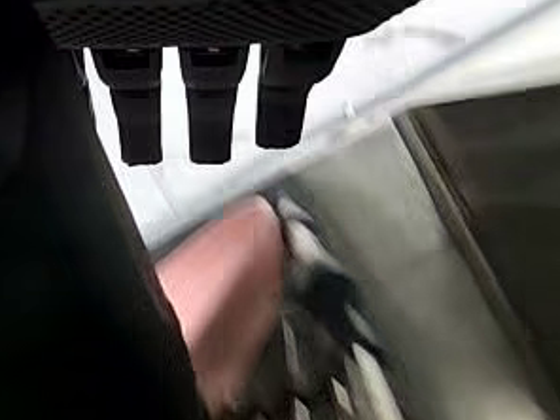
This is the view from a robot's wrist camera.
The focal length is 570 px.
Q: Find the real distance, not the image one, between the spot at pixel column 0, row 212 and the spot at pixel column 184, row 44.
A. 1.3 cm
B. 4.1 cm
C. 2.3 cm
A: B
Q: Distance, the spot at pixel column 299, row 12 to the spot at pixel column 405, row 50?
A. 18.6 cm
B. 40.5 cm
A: B
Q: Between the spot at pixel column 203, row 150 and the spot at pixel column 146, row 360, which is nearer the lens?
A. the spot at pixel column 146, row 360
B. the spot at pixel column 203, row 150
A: A
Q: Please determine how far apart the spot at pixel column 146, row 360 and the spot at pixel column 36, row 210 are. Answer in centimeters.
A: 2.3 cm
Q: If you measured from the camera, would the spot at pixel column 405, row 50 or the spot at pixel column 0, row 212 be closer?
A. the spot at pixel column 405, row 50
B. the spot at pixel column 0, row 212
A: B
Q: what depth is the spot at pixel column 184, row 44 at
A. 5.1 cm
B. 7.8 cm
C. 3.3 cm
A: B
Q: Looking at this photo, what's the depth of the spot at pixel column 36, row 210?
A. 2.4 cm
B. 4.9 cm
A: B
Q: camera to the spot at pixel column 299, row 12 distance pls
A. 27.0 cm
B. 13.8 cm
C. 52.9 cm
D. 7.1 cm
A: D
